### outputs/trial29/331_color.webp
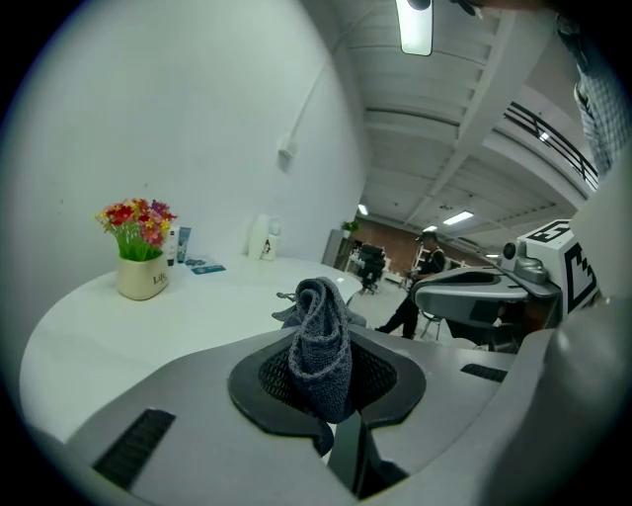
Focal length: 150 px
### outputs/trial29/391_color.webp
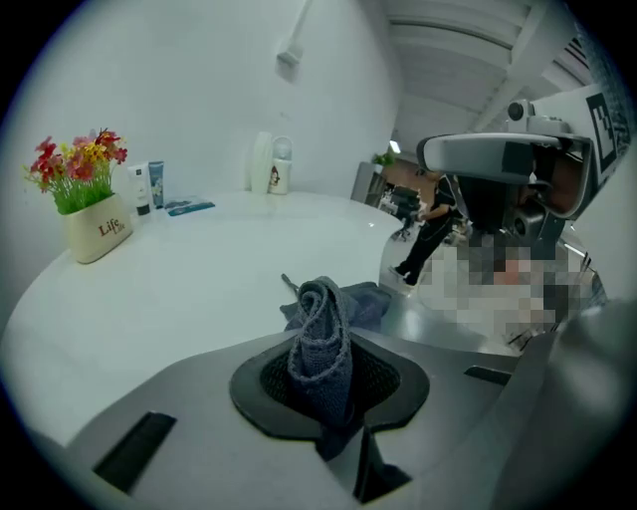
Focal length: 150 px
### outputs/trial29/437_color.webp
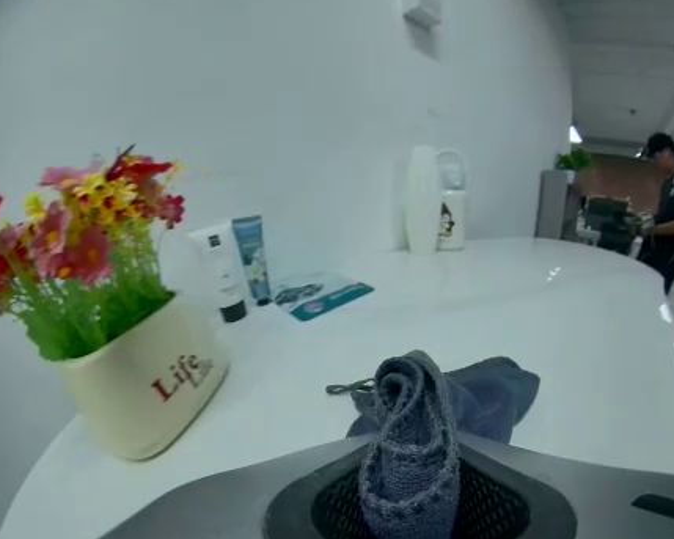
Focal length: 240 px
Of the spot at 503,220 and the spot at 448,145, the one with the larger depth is the spot at 503,220.
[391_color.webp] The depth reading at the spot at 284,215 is 0.37 meters.
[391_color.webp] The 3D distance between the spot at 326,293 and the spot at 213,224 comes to 0.27 meters.
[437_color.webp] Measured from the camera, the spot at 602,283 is 0.24 meters away.
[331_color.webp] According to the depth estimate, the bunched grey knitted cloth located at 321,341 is 0.08 meters from the camera.
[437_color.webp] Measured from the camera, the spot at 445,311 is 0.24 meters away.
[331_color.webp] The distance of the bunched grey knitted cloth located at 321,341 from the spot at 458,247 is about 5.96 meters.
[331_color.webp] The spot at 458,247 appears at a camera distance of 3.88 meters.
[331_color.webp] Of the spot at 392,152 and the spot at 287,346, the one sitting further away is the spot at 392,152.
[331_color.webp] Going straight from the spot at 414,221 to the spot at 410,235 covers 0.43 meters.
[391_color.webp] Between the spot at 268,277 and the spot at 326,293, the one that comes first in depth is the spot at 326,293.
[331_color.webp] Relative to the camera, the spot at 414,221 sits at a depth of 3.98 meters.
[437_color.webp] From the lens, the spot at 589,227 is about 2.16 meters away.
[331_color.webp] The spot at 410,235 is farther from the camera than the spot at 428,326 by 1.59 meters.
